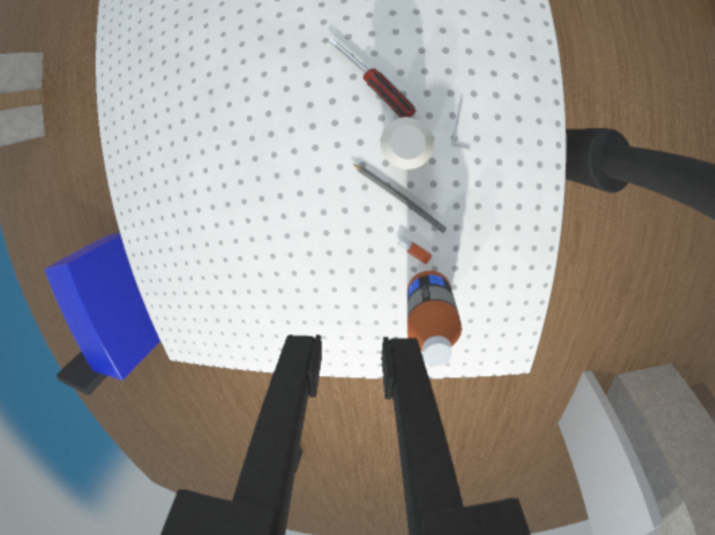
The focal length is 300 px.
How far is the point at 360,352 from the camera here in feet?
1.55

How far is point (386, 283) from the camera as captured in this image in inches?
16.44

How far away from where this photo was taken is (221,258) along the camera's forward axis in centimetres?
44.1

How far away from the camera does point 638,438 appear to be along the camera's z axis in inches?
35.02

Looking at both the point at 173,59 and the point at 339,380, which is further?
the point at 339,380

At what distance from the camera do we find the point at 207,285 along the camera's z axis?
1.531ft

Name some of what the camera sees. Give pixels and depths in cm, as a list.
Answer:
- bottle (406, 143): 23.3 cm
- pen (399, 197): 35.9 cm
- plug (414, 251): 37.8 cm
- screwdriver (381, 85): 29.7 cm
- hex key (458, 126): 31.9 cm

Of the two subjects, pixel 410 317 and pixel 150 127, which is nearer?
pixel 410 317

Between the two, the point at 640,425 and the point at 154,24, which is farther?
the point at 640,425

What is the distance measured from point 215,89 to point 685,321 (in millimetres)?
2478

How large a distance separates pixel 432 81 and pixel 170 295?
1.842ft

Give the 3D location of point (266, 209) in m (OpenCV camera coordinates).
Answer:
(-0.128, -0.083, 0.399)

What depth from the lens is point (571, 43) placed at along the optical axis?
71.9cm

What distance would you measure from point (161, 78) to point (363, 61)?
0.32 meters

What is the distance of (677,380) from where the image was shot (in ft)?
3.27

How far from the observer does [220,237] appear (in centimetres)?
42.7

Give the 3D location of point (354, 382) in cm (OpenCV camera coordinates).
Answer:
(-1.8, 61.3, 150.2)

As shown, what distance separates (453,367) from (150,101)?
0.68 metres
